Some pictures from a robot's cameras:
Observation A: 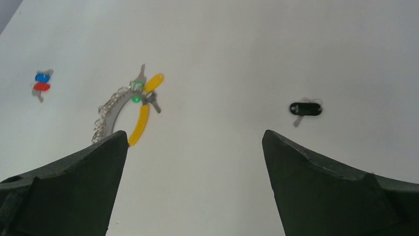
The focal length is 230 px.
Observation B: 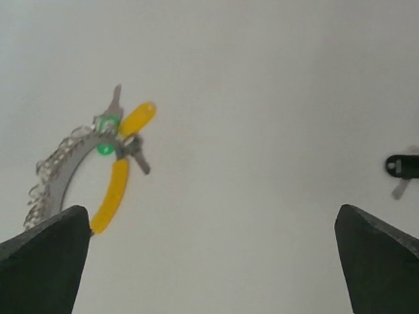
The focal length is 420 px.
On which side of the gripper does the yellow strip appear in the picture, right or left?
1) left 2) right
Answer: 1
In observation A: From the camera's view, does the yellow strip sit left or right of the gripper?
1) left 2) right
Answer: 1
